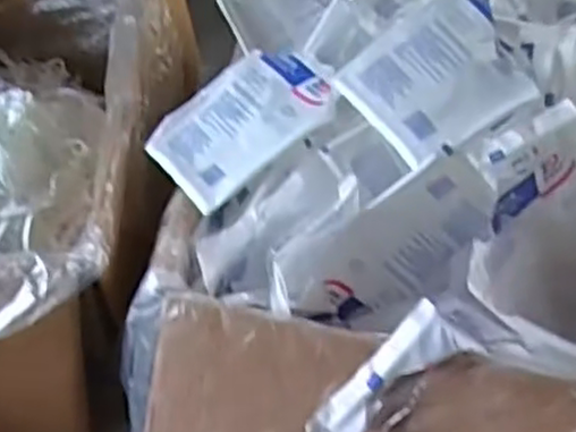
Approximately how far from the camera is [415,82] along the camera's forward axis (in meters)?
0.680

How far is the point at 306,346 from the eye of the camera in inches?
23.28

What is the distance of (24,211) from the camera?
772mm

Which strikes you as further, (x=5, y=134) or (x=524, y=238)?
(x=5, y=134)

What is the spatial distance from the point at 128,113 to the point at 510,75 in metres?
0.356

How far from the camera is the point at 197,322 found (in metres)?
0.599

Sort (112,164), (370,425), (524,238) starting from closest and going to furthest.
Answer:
(370,425) → (524,238) → (112,164)

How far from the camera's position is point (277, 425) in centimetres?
59.9

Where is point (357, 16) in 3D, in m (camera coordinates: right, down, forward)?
(0.067, -0.192, 0.764)

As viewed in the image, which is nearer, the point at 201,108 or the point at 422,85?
the point at 422,85

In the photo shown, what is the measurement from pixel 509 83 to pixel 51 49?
0.701 metres

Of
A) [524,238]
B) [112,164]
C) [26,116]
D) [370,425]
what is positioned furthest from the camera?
[26,116]

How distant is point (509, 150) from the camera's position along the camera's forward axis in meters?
0.652

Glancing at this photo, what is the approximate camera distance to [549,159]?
65.2 cm

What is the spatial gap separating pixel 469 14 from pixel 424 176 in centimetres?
18.4

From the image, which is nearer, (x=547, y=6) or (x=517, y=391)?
(x=517, y=391)

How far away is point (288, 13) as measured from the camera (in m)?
0.781

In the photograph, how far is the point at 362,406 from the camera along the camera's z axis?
0.575m

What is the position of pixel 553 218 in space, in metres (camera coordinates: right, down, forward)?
(0.215, 0.002, 0.661)

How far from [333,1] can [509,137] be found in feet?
0.734

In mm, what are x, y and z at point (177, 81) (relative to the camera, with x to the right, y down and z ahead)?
(-122, -149, 863)

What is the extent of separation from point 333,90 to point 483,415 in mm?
300

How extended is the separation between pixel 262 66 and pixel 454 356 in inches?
13.06
